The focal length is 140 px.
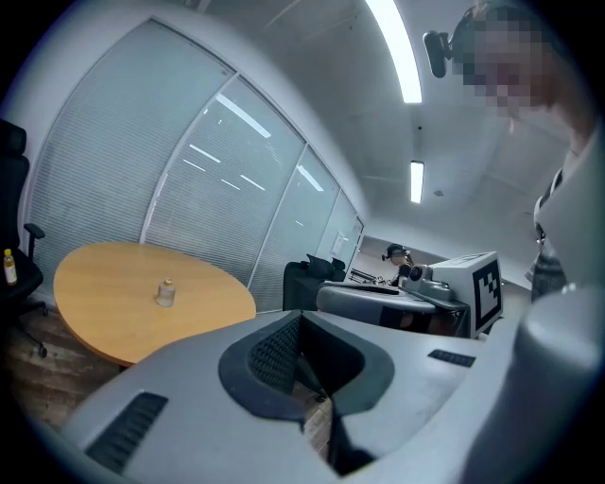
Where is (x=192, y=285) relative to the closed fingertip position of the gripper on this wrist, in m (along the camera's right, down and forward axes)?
(-0.574, 0.172, 0.500)

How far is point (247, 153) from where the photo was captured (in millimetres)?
1134

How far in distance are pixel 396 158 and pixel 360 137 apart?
82.6 centimetres

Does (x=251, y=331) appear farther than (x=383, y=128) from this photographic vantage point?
No

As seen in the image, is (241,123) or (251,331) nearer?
(251,331)

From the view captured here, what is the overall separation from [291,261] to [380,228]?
3118 millimetres

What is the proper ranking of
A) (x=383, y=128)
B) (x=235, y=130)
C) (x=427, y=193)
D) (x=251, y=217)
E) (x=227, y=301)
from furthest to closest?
(x=427, y=193) → (x=383, y=128) → (x=251, y=217) → (x=235, y=130) → (x=227, y=301)

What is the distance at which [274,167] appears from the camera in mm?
1386

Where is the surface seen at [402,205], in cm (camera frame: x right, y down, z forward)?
(289.5, -106.9, 359.3)

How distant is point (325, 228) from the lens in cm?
241.1

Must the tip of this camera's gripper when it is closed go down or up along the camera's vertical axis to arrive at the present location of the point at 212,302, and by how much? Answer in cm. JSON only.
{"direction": "down", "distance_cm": 23.1}

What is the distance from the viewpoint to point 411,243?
337.6 centimetres

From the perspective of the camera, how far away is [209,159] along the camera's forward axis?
92.7cm

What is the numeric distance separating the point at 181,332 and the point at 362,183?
3590mm

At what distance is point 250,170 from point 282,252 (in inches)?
40.90

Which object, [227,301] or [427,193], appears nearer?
[227,301]

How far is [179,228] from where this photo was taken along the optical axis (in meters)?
0.915

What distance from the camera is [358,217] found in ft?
11.135

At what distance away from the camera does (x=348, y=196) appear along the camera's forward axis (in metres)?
2.652

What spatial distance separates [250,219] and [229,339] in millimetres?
1431

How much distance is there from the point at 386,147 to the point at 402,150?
307mm

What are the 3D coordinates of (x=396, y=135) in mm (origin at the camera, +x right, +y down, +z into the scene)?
(1594, -1815, 1825)

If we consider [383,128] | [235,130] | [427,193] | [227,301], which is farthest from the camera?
[427,193]

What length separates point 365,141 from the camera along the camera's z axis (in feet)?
7.463

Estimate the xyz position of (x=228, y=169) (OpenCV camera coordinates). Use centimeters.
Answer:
(-63.8, -62.5, 106.7)

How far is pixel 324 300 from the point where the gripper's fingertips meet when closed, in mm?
12

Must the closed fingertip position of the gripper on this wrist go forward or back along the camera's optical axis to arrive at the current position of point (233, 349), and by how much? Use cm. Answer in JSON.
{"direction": "back", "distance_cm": 5.6}
